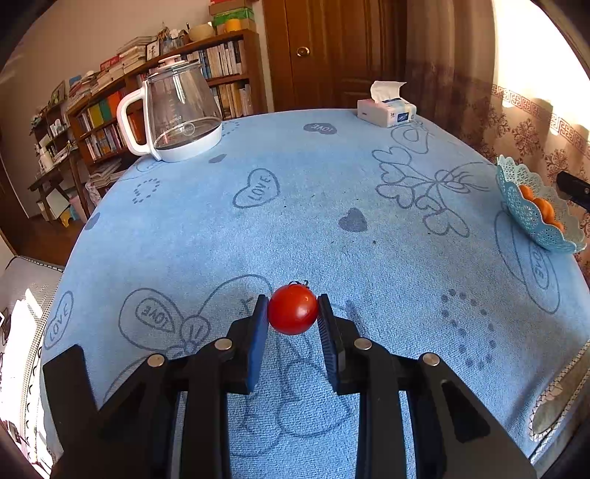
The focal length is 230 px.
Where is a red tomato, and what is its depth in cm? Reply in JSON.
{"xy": [294, 303], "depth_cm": 10.9}
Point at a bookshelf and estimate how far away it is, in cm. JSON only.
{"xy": [254, 79], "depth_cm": 98.2}
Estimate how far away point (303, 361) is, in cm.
13.7
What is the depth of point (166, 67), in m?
0.262
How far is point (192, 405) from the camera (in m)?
0.048
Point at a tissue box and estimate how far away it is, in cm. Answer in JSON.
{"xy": [386, 114], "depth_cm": 39.9}
